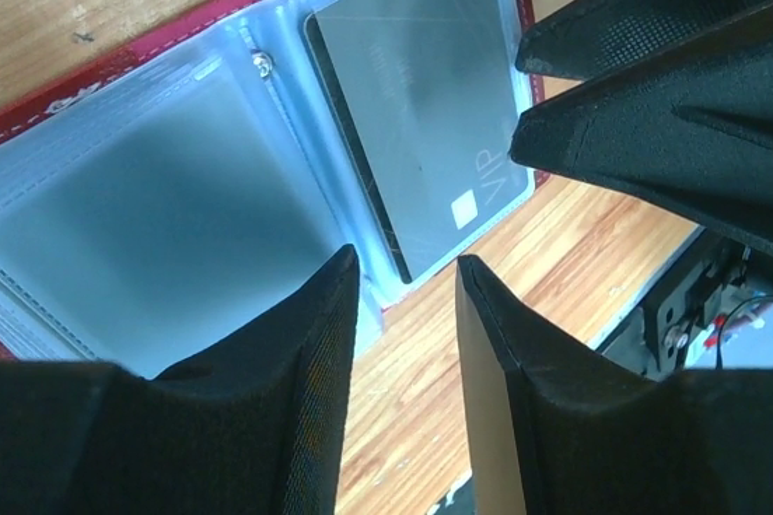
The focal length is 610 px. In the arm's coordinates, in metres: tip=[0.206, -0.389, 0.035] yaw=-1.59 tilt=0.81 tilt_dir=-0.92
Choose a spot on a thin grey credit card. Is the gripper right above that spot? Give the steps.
Thin grey credit card: at (409, 49)
Going straight down, the gripper lands at: (367, 234)
Gap right in the picture ≈ 0.011 m
Gap up in the picture ≈ 0.049 m
Picture right, in the arm's axes = (cos(yaw), sin(yaw)) = (cos(-1.59), sin(-1.59)) = (-0.019, -1.000)
Picture up, in the arm's axes = (-sin(yaw), cos(yaw)) = (1.000, -0.019)
Move = gap right × picture right + gap up × picture up = 0.011 × (-0.019, -1.000) + 0.049 × (1.000, -0.019) = (0.049, -0.012) m
Goal = tip + move = (0.206, -0.389) + (0.049, -0.012) = (0.255, -0.401) m
Distance to move = √(0.049² + (-0.012)²) = 0.050 m
Lined up (within 0.02 m)? 0.050 ≥ 0.02, so no
